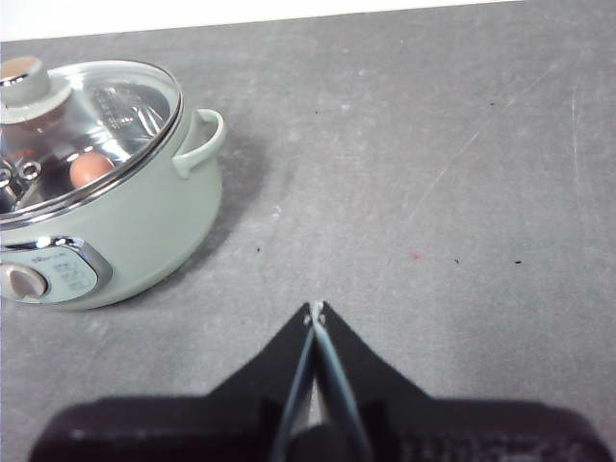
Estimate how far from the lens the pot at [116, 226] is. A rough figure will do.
35cm.
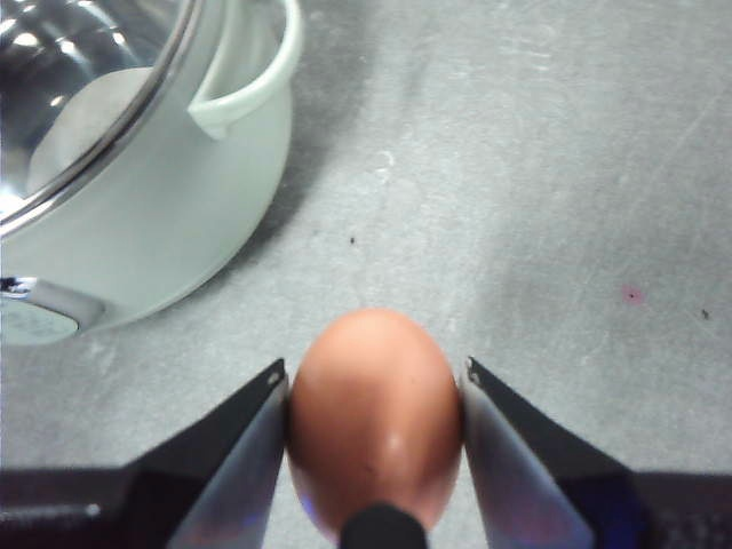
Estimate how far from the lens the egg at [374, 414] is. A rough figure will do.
10cm.
